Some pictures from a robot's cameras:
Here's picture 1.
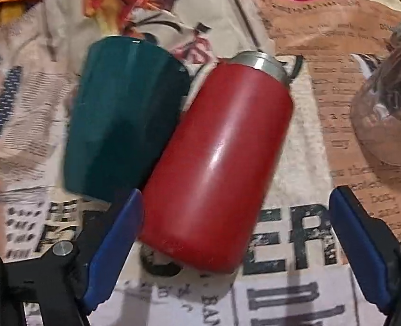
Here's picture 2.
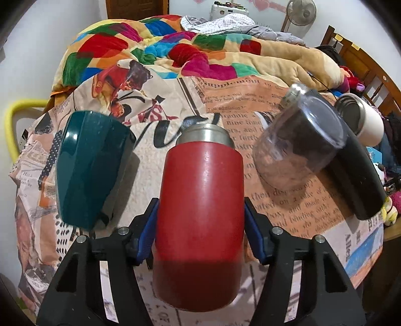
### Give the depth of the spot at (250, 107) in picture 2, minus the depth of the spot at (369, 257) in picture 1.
0.240 metres.

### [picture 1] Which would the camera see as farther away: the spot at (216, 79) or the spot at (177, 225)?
The spot at (216, 79).

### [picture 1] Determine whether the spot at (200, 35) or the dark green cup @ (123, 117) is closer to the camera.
The dark green cup @ (123, 117).

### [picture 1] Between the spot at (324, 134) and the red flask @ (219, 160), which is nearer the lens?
The red flask @ (219, 160).

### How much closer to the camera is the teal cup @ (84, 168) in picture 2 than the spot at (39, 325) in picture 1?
0.117 metres.

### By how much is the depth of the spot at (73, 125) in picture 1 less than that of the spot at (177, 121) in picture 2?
0.025 metres.

